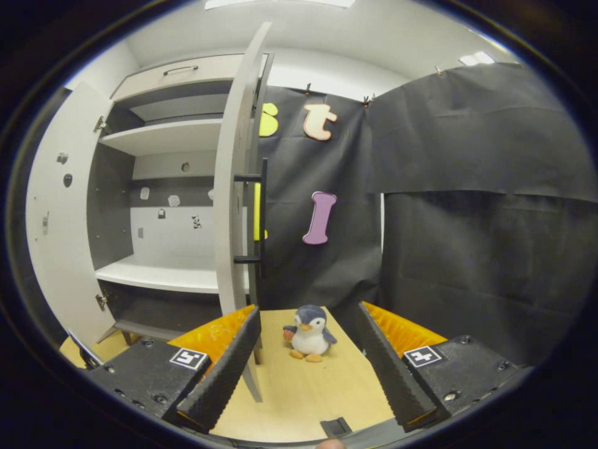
Which would the camera see as farther away: the point at (200,310) or the point at (220,249)?
Answer: the point at (200,310)
Tell me: the small toy penguin at (309,333) or the point at (331,332), which is nearer the camera? Don't guess: give "N/A" if it isn't shown.
Answer: the small toy penguin at (309,333)
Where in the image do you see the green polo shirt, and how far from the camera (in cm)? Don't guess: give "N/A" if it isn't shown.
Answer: N/A
